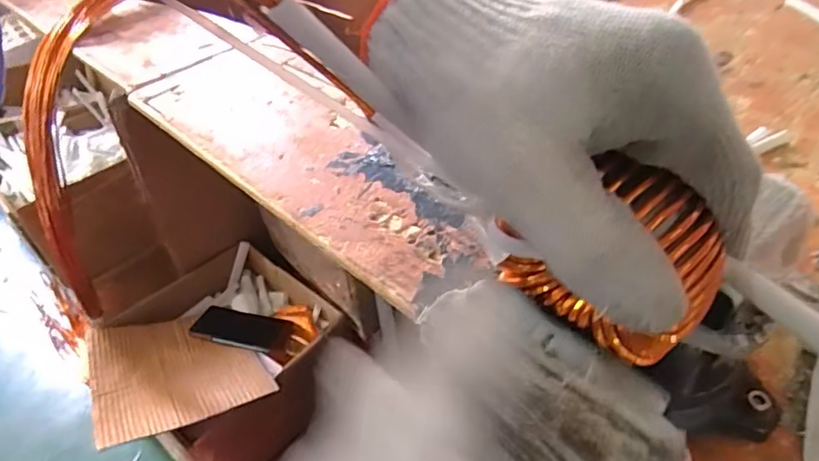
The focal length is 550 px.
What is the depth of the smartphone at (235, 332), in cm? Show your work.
Edges: (195, 320), (289, 339)
True size across the line of sight ~ 16.3 cm
Apparent size = sqrt((289 - 195)**2 + (339 - 320)**2) = 96 px
Depth = focal length * true size / apparent size = 550 * 16.3 / 96 = 93.4 cm
